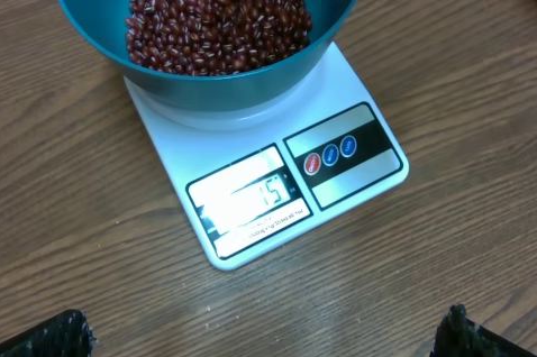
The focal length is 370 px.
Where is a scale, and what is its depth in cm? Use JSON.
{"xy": [279, 163], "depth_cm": 24.7}
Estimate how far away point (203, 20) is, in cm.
23.5
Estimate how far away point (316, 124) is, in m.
0.253
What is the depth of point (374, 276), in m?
0.246
